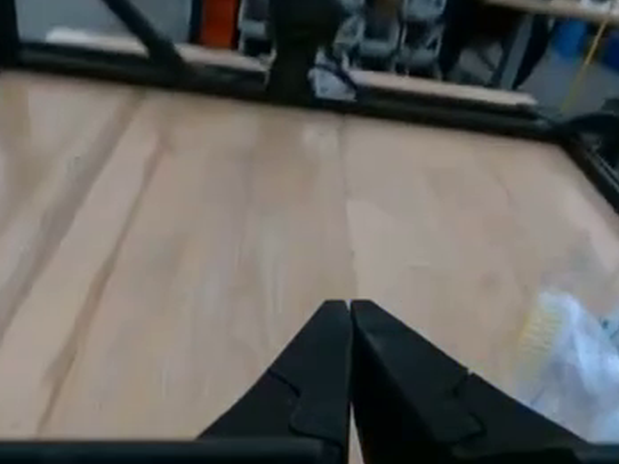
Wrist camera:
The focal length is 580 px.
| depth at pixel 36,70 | 70.1 centimetres |
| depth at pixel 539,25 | 245.4 centimetres |
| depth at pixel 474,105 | 78.9 centimetres |
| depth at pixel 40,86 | 67.6 centimetres |
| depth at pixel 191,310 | 40.3 centimetres |
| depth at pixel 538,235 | 56.2 centimetres |
